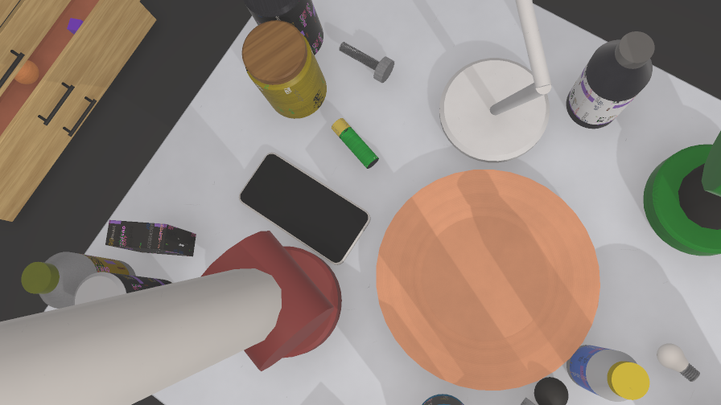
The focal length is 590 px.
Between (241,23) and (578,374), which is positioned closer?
(578,374)

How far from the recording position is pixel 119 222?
2.040 ft

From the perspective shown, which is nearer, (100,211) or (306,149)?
(306,149)

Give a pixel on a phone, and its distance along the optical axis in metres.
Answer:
(305, 208), 0.676 metres

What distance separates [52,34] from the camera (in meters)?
1.667

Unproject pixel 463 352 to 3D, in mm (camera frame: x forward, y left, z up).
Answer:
(625, -109, -159)

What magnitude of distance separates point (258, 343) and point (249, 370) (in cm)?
15.3

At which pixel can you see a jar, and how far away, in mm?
(284,68), 591 mm

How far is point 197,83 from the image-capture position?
1.739 m

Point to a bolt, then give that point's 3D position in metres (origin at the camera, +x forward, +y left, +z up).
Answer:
(379, 67), at (0.676, -0.022, 0.155)

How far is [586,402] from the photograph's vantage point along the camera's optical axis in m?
0.611

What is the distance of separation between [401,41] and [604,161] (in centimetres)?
27.2

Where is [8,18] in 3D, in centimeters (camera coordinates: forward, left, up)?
(141.5, 84.3, 44.0)

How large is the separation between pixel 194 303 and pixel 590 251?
413 mm

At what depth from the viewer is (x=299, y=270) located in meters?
0.561

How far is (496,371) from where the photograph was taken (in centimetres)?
61.3

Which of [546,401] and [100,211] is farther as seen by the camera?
[100,211]

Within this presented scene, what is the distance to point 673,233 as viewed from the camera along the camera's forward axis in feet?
1.967

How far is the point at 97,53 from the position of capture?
5.327 ft

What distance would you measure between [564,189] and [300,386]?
363mm

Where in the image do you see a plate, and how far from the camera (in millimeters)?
(488, 280), 641 millimeters
